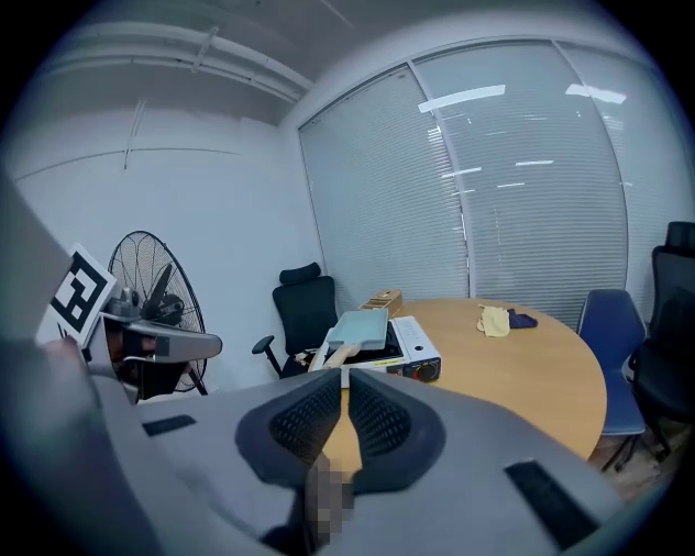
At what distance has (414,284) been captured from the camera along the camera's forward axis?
97.0cm

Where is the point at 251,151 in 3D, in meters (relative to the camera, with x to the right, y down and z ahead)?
(-0.769, -1.021, 1.039)

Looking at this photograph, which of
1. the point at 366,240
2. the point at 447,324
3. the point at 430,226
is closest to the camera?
the point at 447,324

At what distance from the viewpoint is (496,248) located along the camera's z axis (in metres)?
0.67

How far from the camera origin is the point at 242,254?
1.02 m

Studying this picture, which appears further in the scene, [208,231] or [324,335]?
[324,335]

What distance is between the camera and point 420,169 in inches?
30.64

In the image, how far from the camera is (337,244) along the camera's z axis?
122.5cm

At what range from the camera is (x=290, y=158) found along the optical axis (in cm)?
127.8

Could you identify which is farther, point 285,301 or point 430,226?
point 285,301

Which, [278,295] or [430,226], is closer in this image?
[430,226]

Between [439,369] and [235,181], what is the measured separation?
1508 mm

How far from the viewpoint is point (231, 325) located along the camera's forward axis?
3.100 ft

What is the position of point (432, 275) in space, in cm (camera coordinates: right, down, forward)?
(49.0, -1.7, 89.3)

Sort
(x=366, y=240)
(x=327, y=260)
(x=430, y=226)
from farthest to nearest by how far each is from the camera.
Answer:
1. (x=327, y=260)
2. (x=366, y=240)
3. (x=430, y=226)

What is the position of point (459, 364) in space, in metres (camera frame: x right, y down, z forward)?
(0.300, 0.231, 0.364)

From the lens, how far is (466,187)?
675 mm

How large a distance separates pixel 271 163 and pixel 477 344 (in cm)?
173.9

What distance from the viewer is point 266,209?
3.788 ft

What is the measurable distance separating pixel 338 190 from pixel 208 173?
920 millimetres

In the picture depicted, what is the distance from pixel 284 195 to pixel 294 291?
2.663 feet

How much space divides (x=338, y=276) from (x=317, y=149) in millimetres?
1016

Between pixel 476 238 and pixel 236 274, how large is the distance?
4.715 ft
